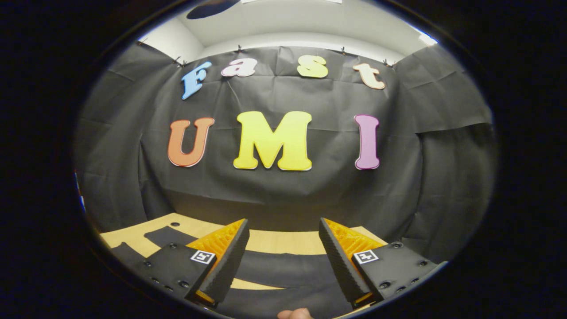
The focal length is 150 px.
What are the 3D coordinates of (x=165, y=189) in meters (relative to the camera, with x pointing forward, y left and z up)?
(0.576, 0.671, -0.172)

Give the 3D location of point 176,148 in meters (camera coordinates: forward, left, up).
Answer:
(0.610, 0.584, 0.090)

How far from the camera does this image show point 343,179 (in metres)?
0.634

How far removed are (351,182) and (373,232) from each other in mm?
424

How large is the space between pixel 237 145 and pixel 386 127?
0.826m

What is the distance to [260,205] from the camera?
2.110 ft

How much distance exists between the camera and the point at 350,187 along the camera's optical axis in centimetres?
64.3

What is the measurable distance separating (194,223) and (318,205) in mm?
687

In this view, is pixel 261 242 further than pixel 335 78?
No

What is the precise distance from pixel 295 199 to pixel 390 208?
598 mm

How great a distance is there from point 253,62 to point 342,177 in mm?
954

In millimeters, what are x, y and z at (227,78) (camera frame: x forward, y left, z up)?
(681, 348, 586)

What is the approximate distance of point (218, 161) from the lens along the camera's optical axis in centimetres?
65.8

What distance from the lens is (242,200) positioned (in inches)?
25.43

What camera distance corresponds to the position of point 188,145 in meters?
0.636

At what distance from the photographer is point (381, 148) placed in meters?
0.645

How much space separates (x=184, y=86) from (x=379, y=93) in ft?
4.136

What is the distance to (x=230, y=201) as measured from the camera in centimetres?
64.6

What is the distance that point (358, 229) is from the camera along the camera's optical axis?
640 mm
